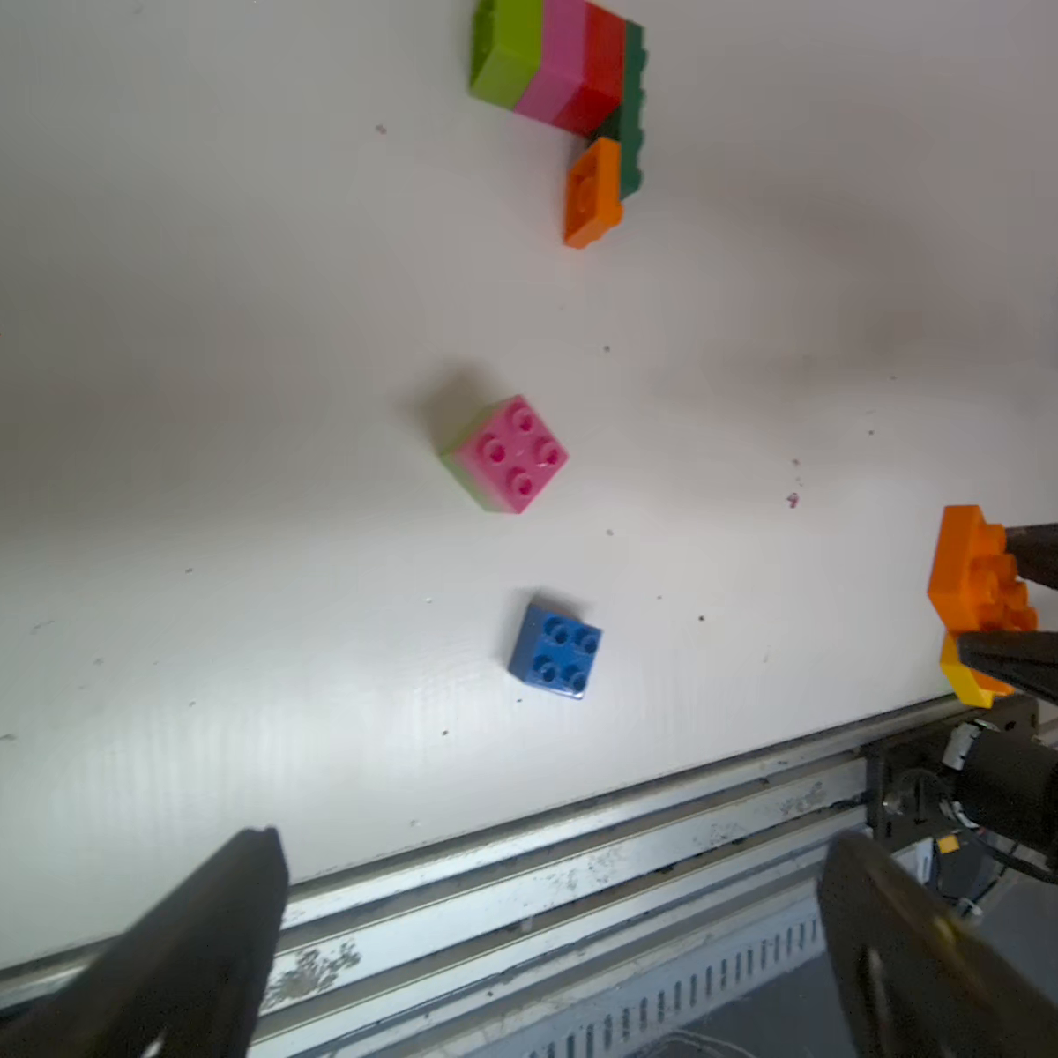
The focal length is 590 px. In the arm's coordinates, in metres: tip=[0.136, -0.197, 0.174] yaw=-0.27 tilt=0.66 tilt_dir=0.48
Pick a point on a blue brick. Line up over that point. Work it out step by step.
Blue brick: at (558, 644)
Spot straight below the gripper: (351, 646)
Error right in the picture ≈ 0.082 m
Error up in the picture ≈ -0.003 m
Picture right, in the arm's axes = (cos(yaw), sin(yaw)) = (cos(-0.27), sin(-0.27)) = (0.964, -0.267)
Picture up, in the arm's axes = (-sin(yaw), cos(yaw)) = (0.267, 0.964)
Move = error right × picture right + error up × picture up = 0.082 × (0.964, -0.267) + (-0.003) × (0.267, 0.964) = (0.078, -0.025) m
Target = tip + move = (0.136, -0.197) + (0.078, -0.025) = (0.214, -0.222) m
Length of the move = √(0.078² + (-0.025)²) = 0.082 m
Lined up before the move (within 0.02 m)? 0.082 ≥ 0.02, so no
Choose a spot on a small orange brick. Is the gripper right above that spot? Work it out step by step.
Small orange brick: at (593, 178)
Spot straight below the gripper: (351, 646)
Error right in the picture ≈ 0.097 m
Error up in the picture ≈ 0.182 m
Picture right, in the arm's axes = (cos(yaw), sin(yaw)) = (cos(-0.27), sin(-0.27)) = (0.964, -0.267)
Picture up, in the arm's axes = (-sin(yaw), cos(yaw)) = (0.267, 0.964)
Move = error right × picture right + error up × picture up = 0.097 × (0.964, -0.267) + 0.182 × (0.267, 0.964) = (0.142, 0.150) m
Target = tip + move = (0.136, -0.197) + (0.142, 0.150) = (0.278, -0.047) m
Length of the move = √(0.142² + 0.150²) = 0.207 m
Lined up (within 0.02 m)? 0.207 ≥ 0.02, so no
